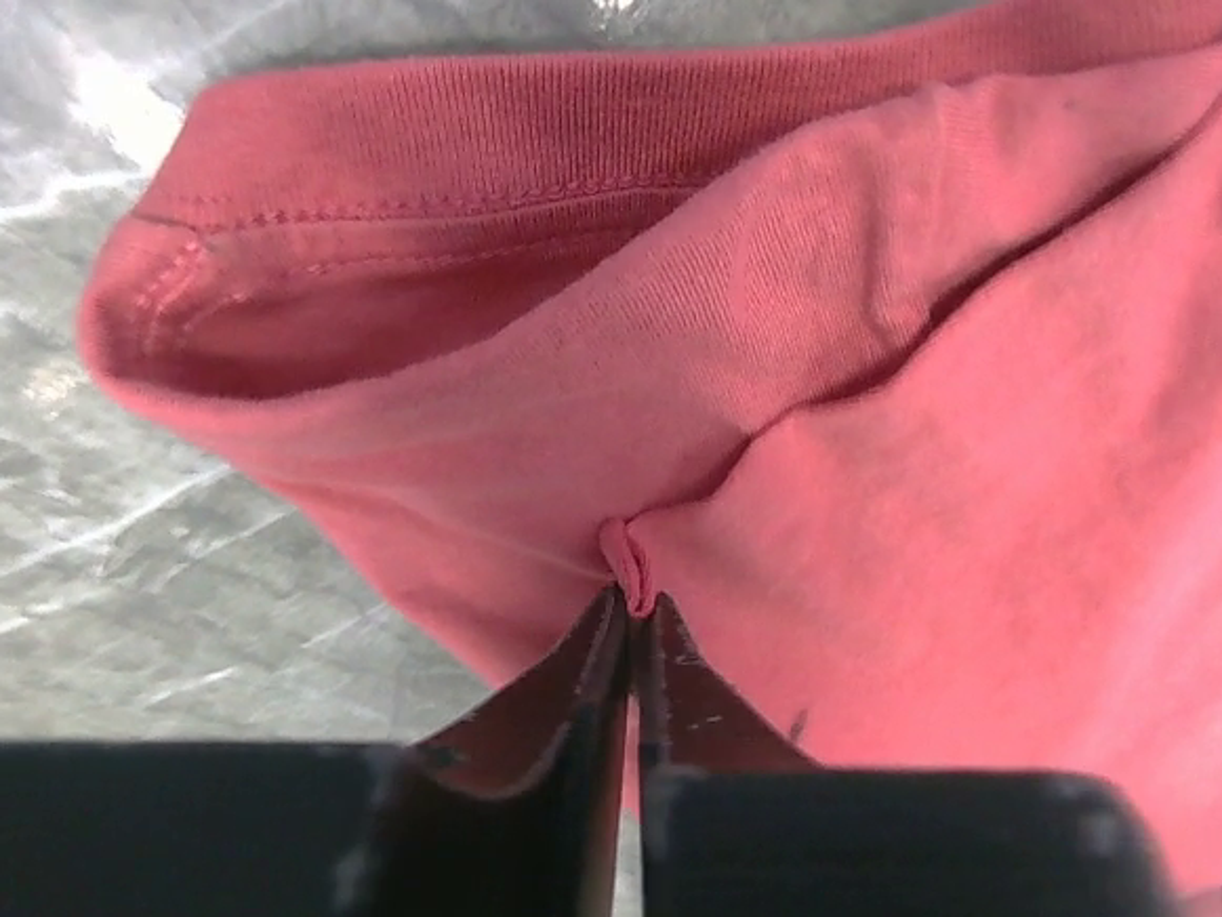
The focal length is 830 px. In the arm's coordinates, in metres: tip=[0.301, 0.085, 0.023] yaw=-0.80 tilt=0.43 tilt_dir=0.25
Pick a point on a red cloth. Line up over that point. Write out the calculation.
Red cloth: pixel (922, 345)
Going straight down, the gripper lands at: (636, 604)
Offset right in the picture ≈ 0.050 m
Offset up in the picture ≈ 0.045 m
Picture right, in the arm's axes = (cos(yaw), sin(yaw)) = (cos(-0.80), sin(-0.80)) = (0.697, -0.717)
Picture up, in the arm's axes = (-sin(yaw), cos(yaw)) = (0.717, 0.697)
Move = offset right × picture right + offset up × picture up = 0.050 × (0.697, -0.717) + 0.045 × (0.717, 0.697) = (0.067, -0.004) m
Goal = tip + move = (0.301, 0.085) + (0.067, -0.004) = (0.368, 0.081) m
Length of the move = √(0.067² + (-0.004)²) = 0.067 m
Lined up before moving (within 0.02 m)? 0.067 ≥ 0.02, so no
